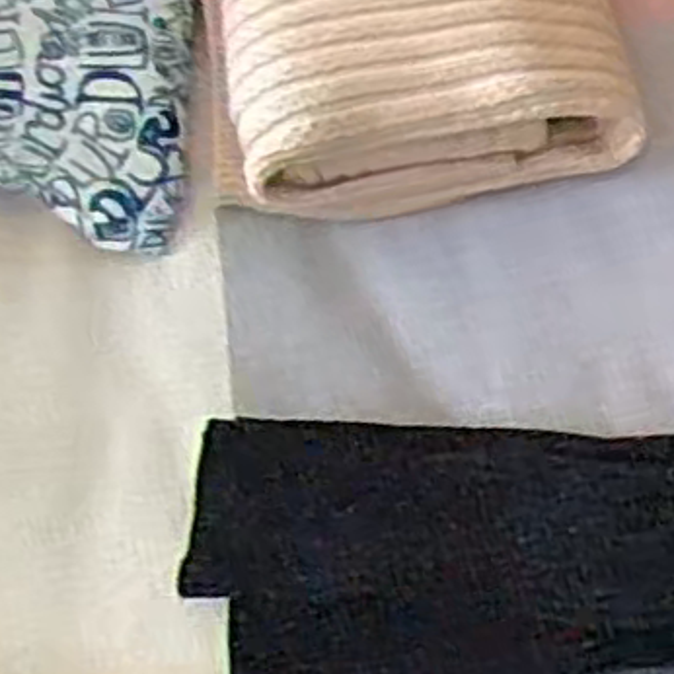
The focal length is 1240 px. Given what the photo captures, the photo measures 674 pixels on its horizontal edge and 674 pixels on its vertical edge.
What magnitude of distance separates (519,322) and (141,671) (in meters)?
0.19

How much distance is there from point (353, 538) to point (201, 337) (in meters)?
0.10

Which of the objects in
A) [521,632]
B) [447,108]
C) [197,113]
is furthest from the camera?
[197,113]

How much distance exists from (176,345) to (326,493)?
9.0cm

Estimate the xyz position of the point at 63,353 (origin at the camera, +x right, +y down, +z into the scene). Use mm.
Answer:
(-107, 6, 501)

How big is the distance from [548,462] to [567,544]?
0.03 m

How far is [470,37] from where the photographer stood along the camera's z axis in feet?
1.59

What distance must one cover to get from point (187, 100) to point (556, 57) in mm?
160

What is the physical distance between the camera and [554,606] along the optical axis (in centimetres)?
41.9

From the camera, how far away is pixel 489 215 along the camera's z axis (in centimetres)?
51.0

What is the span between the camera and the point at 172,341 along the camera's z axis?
0.49 m

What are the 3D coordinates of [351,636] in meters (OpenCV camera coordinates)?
(0.005, 0.100, 0.426)

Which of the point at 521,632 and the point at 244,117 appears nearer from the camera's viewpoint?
the point at 521,632

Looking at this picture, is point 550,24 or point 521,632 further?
point 550,24

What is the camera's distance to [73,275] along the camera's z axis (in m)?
0.51

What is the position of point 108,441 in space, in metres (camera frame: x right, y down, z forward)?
(-0.086, 0.039, 0.479)

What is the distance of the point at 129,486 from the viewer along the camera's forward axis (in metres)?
0.47

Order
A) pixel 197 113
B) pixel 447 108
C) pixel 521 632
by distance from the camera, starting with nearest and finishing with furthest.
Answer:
pixel 521 632, pixel 447 108, pixel 197 113

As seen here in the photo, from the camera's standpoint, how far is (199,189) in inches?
20.30

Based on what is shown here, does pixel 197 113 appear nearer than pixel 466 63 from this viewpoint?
No

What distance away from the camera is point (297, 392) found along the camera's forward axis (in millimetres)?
474

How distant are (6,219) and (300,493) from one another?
177 mm

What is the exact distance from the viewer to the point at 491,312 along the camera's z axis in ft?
1.60
